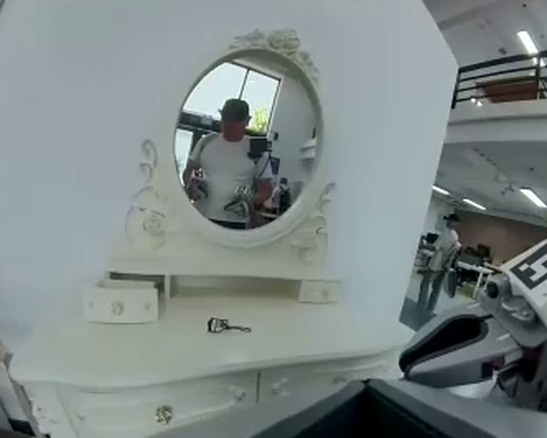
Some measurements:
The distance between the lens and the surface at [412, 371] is 0.17 meters.
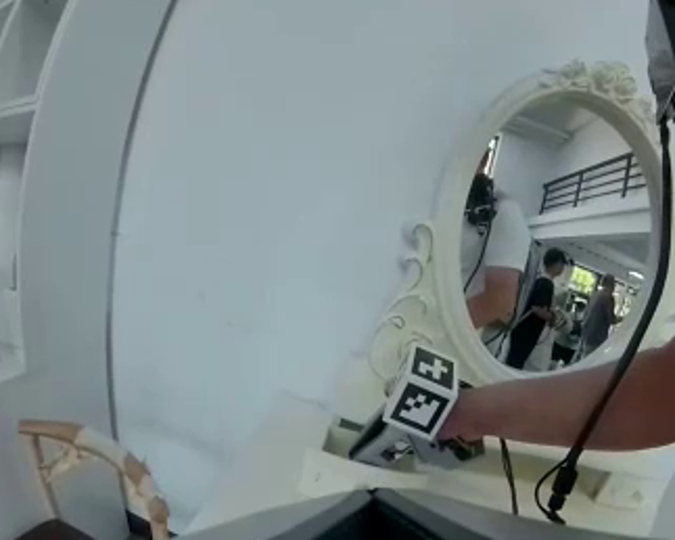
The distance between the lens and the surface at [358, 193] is 0.64 meters.
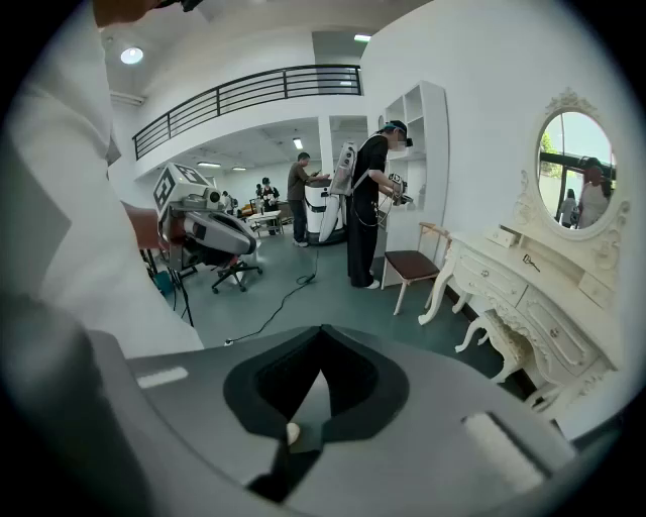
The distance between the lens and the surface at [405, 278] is 1.09 meters.
